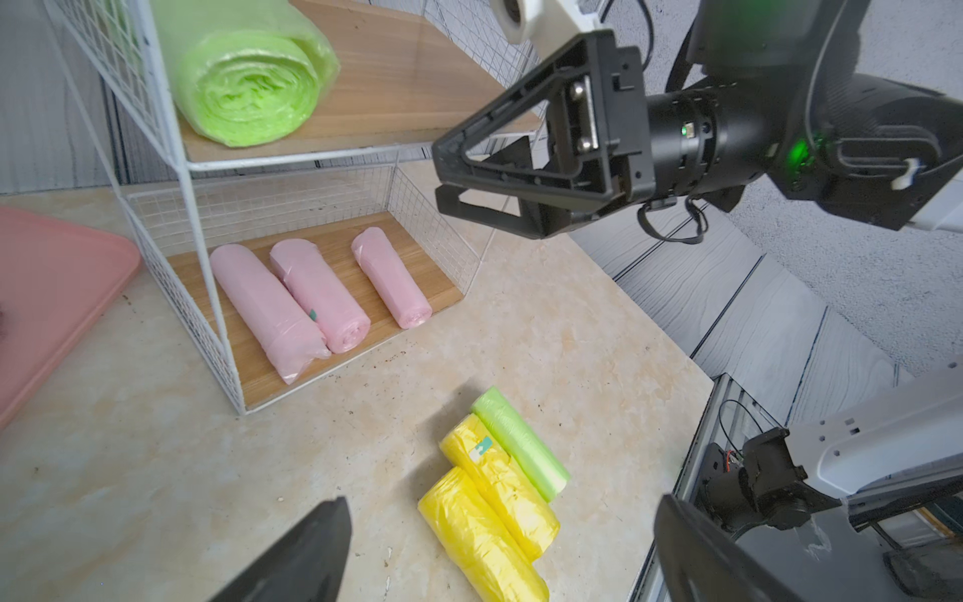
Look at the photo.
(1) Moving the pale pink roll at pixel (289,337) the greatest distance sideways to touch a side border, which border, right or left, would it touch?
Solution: right
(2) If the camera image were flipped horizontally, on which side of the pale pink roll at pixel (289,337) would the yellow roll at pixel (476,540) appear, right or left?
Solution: left
